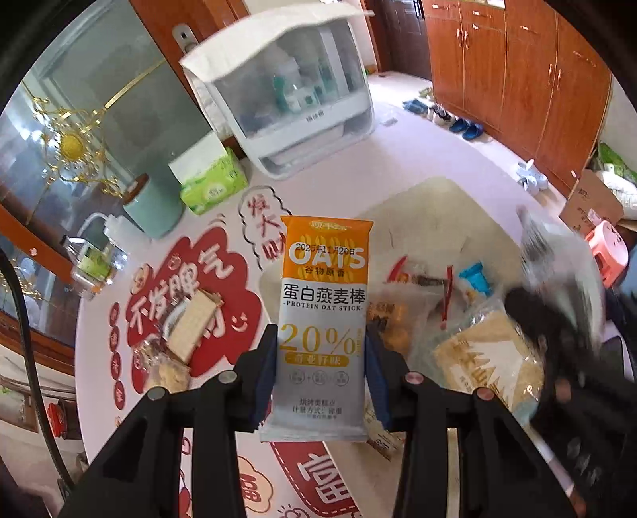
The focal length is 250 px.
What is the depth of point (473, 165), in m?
0.34
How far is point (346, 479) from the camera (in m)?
0.14
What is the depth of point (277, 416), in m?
0.10
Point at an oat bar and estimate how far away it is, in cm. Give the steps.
Location: (323, 319)
Edges: (278, 328), (364, 331)
Size in pixels = √((364 − 278)² + (331 − 328)²) = 86 px
True size ≈ 3.9 cm
Distance from the camera = focal length × true size ÷ size in pixels = 250 × 3.9 ÷ 86 = 11.3 cm
